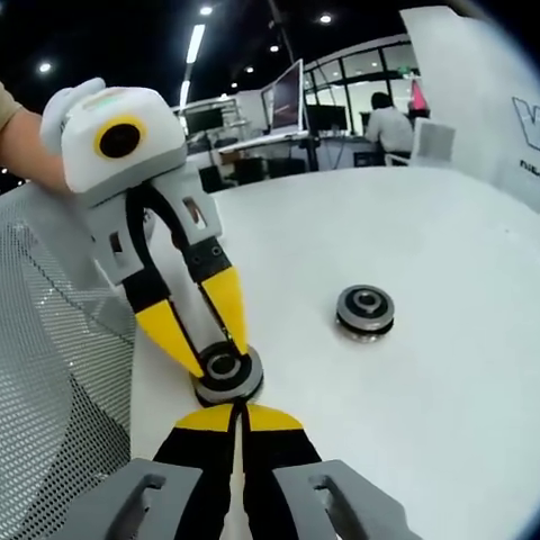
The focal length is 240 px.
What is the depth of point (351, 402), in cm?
11.2
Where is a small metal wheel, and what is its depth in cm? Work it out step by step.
Location: (232, 377)
Edge pixels: (203, 376), (262, 367)
Size in pixels = sqrt((262 - 203)^2 + (376 - 367)^2) = 60 px
Physical size ≈ 3.3 cm
Depth = focal length * physical size / size in pixels = 240 * 3.3 / 60 = 13.2 cm
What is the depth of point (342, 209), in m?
0.328
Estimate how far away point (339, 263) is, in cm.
21.8
